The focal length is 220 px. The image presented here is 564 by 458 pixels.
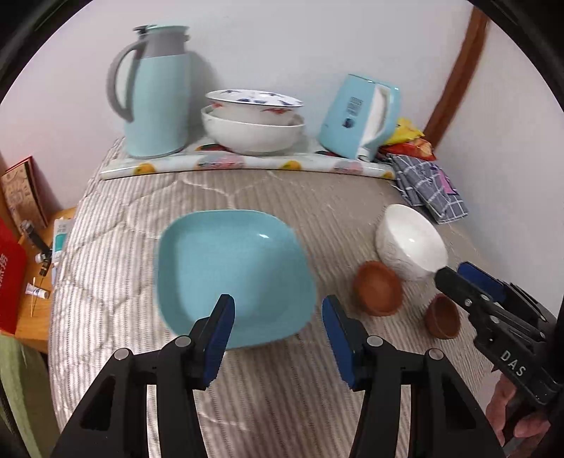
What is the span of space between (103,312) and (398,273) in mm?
355

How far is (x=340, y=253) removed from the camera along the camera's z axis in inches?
11.11

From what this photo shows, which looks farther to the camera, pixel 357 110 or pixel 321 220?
pixel 357 110

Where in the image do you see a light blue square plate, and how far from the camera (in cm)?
[233,275], 21.7 cm

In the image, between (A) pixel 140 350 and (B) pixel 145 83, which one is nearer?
(A) pixel 140 350

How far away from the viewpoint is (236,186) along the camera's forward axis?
1.038 ft

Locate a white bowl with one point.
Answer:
(409, 243)

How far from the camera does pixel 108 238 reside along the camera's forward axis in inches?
8.35

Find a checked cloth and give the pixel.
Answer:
[430, 187]

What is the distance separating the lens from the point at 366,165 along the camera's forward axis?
414 mm

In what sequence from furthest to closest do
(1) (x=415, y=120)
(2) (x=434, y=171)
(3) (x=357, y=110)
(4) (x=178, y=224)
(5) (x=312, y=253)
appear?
(1) (x=415, y=120) > (2) (x=434, y=171) > (3) (x=357, y=110) > (5) (x=312, y=253) > (4) (x=178, y=224)

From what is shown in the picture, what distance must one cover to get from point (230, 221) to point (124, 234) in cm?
14.2

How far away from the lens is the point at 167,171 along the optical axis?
0.298m

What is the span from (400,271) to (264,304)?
17.8 cm

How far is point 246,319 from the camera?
0.194 m

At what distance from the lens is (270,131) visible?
0.299m

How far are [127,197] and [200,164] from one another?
0.124 m

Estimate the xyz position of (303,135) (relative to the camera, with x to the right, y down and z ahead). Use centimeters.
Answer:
(6.3, -27.6, 49.4)

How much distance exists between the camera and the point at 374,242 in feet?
1.026

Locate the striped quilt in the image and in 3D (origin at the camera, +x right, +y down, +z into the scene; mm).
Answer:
(247, 388), at (-28, 128, 162)

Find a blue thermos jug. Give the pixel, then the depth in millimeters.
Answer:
(155, 95), 233 millimeters

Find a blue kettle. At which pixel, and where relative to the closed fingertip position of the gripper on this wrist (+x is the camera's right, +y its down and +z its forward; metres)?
(360,120), offset (0.171, -0.296, 0.246)

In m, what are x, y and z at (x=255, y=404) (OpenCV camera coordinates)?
(-0.021, 0.142, 0.153)
